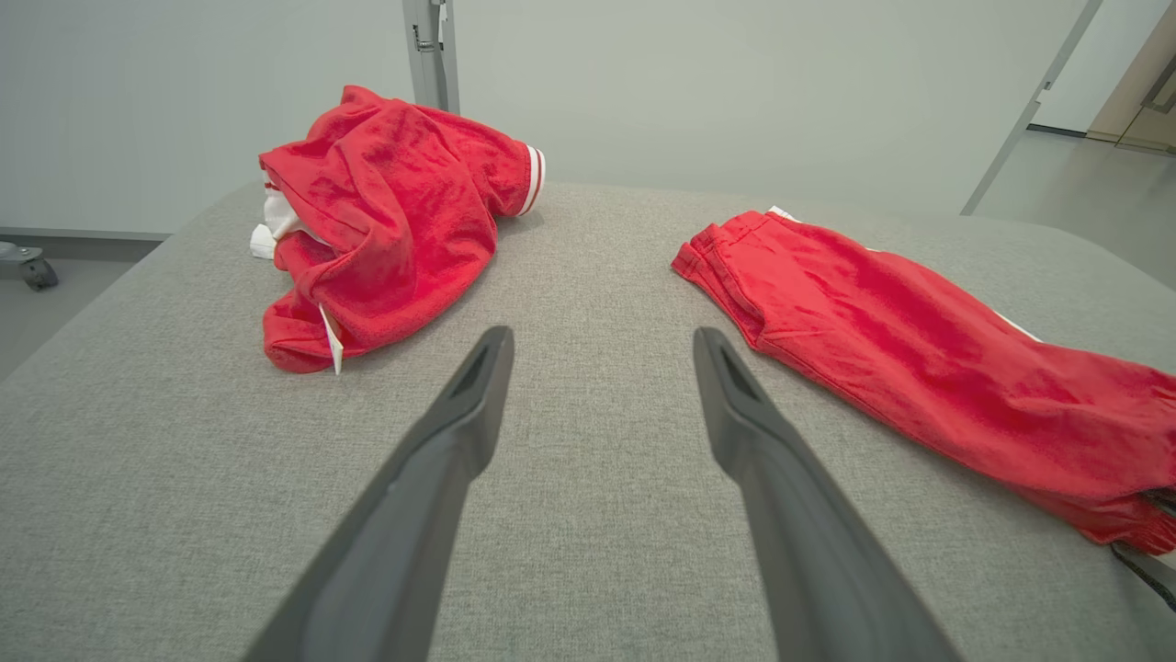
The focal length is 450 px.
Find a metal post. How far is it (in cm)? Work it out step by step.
Position in the image: (432, 56)
Opposite edges: (409, 58), (456, 54)
Size in the image = √((456 - 409)² + (58 - 54)²) = 47 px
Physical size ≈ 6.7 cm
Distance from the camera = focal length · physical size / size in the image = 450 · 6.7 / 47 = 64.1 cm
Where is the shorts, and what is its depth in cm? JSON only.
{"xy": [920, 367], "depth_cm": 25.3}
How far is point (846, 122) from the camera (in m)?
0.702
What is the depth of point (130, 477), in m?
0.199
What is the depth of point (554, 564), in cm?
19.1
